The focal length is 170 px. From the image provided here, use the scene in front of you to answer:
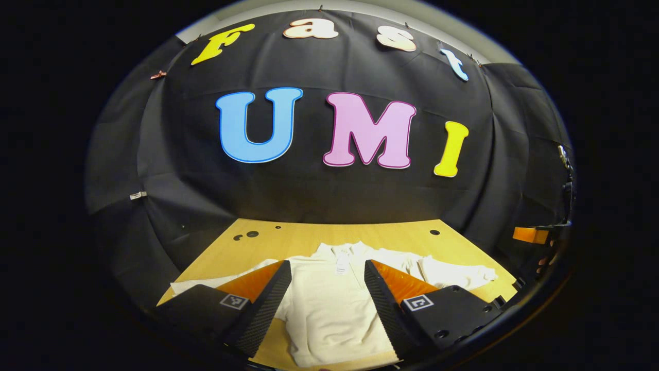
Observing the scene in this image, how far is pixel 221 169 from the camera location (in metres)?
0.580

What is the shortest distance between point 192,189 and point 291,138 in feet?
1.846

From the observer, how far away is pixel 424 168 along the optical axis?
651 millimetres

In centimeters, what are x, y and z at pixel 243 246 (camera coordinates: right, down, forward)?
(-32.8, 25.0, 54.2)

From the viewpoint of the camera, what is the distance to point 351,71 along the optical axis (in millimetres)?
458

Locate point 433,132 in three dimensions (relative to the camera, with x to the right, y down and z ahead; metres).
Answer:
(0.457, -0.282, 0.577)

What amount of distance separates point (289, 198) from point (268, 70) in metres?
0.602

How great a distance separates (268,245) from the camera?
568mm

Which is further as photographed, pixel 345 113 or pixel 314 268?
pixel 345 113

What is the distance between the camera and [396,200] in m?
0.716

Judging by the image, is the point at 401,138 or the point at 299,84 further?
the point at 401,138

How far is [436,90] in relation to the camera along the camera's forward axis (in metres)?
0.484

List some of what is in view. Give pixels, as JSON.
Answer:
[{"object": "white garment", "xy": [329, 314]}]

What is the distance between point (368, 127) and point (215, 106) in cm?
60.3

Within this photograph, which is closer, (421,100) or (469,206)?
(421,100)

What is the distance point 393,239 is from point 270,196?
1.850ft

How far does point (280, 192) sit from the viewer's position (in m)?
0.664

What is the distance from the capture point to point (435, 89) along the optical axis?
48.2 centimetres
